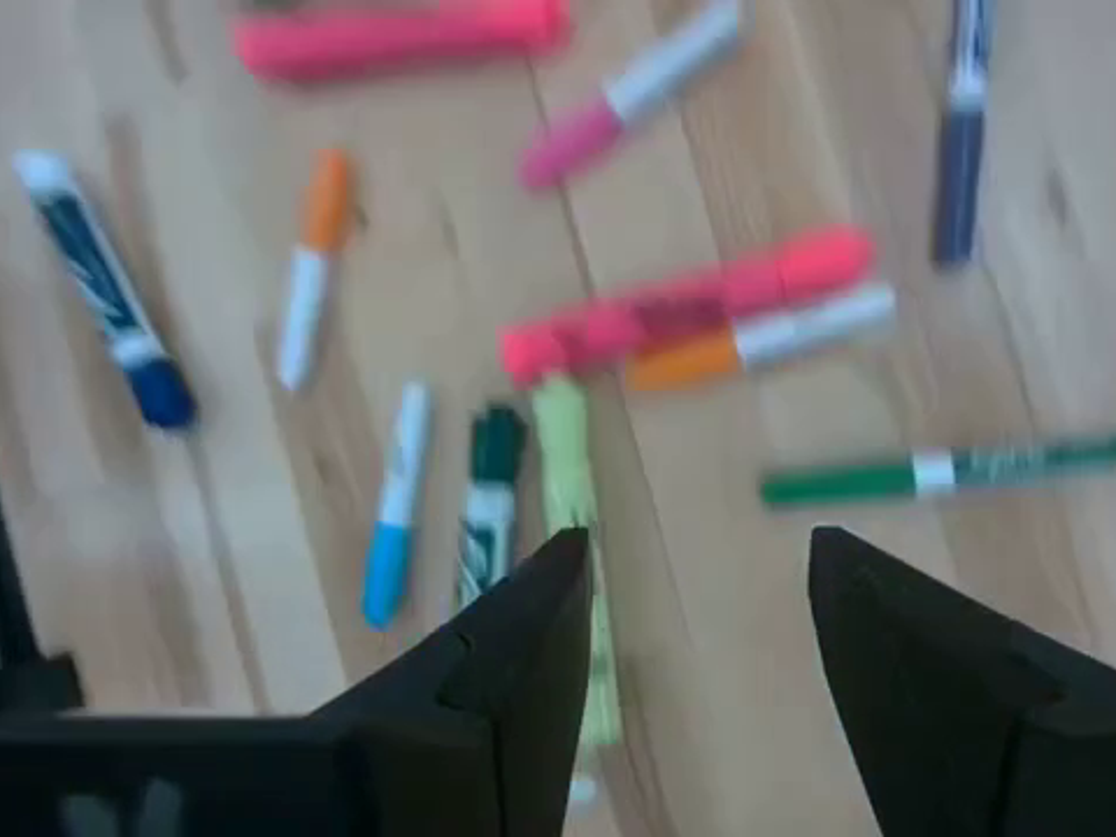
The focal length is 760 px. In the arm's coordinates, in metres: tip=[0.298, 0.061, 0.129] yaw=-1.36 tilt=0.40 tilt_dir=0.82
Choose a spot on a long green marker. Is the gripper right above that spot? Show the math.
Long green marker: at (998, 466)
Spot straight below the gripper: (761, 464)
Gap right in the picture ≈ 0.071 m
Gap up in the picture ≈ 0.001 m
Picture right, in the arm's axes = (cos(yaw), sin(yaw)) = (cos(-1.36), sin(-1.36)) = (0.209, -0.978)
Picture up, in the arm's axes = (-sin(yaw), cos(yaw)) = (0.978, 0.209)
Move = gap right · picture right + gap up · picture up = 0.071 · (0.209, -0.978) + 0.001 · (0.978, 0.209) = (0.016, -0.069) m
Target = tip + move = (0.298, 0.061) + (0.016, -0.069) = (0.314, -0.008) m
Length of the move = √(0.016² + (-0.069)²) = 0.071 m
Lined up (within 0.02 m)? 0.071 ≥ 0.02, so no
